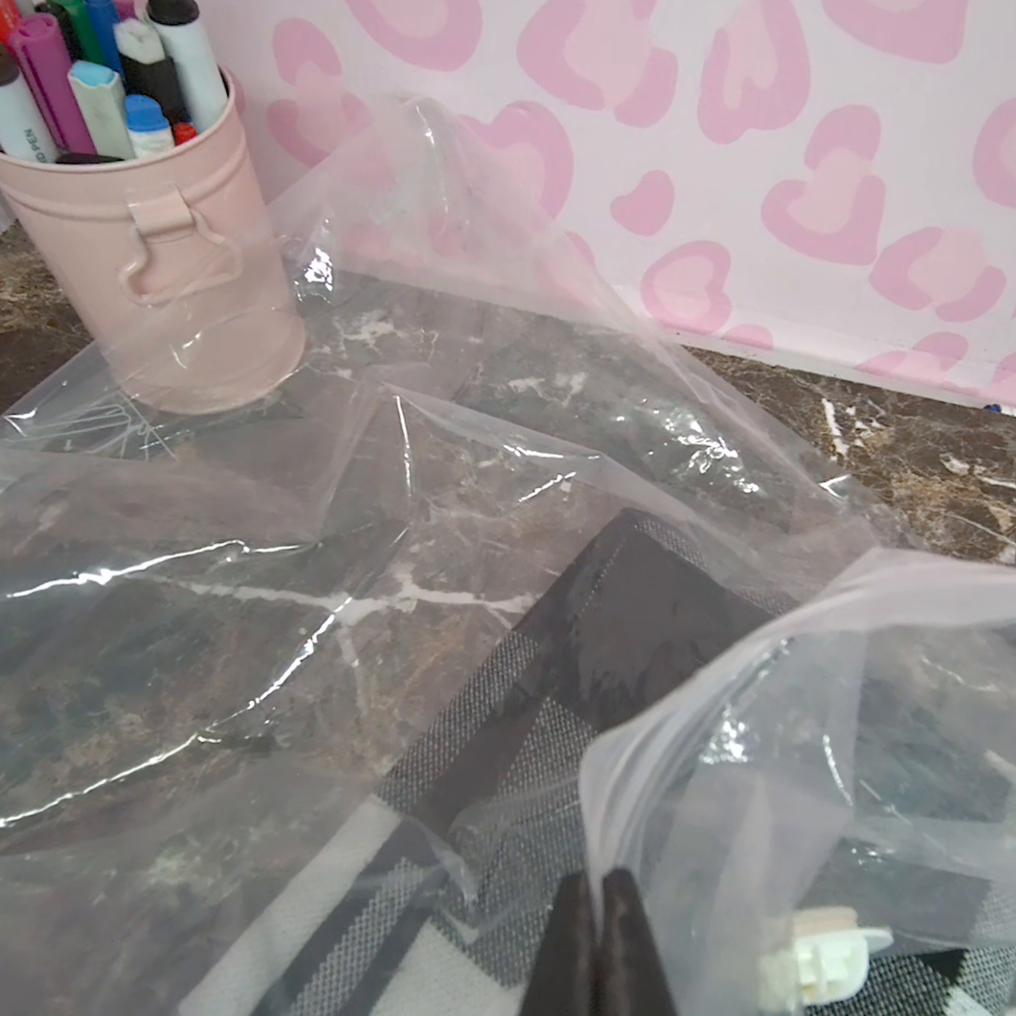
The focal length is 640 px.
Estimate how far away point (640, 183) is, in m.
0.351
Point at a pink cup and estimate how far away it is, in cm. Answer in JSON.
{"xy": [149, 235], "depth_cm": 23.8}
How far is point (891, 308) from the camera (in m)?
0.386
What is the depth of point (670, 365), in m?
0.375
